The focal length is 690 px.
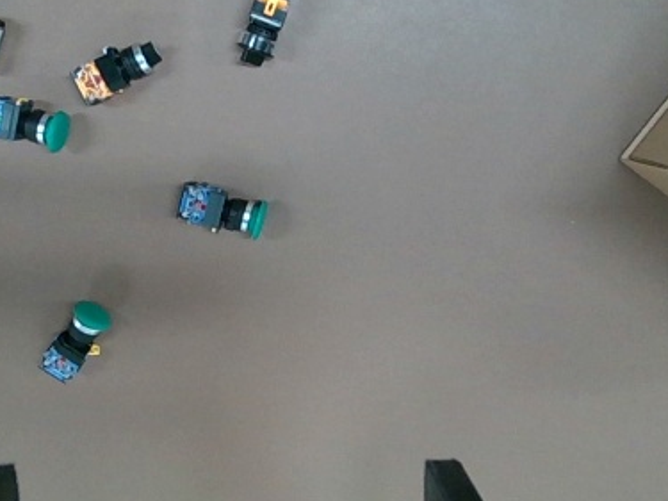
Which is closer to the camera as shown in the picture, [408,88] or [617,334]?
[408,88]

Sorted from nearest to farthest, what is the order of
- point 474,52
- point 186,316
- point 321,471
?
point 474,52 < point 186,316 < point 321,471

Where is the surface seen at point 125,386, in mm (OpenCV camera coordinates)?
(-212, 138, 691)

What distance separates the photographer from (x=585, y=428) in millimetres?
730

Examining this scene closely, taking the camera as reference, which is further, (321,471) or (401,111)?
(321,471)

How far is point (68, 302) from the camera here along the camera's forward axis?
0.664 meters

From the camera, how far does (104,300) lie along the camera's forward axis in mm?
666

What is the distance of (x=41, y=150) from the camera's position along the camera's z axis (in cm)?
62.4

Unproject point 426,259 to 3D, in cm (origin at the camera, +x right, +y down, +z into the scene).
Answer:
(8.7, 0.8, 67.4)

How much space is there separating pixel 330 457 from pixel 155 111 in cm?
39.1

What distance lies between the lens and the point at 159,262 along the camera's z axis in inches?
25.95

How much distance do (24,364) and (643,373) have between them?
0.622 m

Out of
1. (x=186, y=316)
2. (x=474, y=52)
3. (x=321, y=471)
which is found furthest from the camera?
(x=321, y=471)

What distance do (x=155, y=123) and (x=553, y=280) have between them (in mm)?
407

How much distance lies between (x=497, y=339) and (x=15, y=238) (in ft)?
1.585

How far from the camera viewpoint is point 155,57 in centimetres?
59.0

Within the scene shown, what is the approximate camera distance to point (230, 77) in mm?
618

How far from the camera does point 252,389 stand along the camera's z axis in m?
0.699

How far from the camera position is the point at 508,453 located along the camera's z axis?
0.733 metres

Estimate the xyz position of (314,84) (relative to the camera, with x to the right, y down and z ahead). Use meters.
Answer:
(-0.018, -0.151, 0.625)

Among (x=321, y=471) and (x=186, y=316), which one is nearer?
(x=186, y=316)

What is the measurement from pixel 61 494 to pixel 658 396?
0.624m

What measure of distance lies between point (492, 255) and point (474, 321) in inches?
2.68
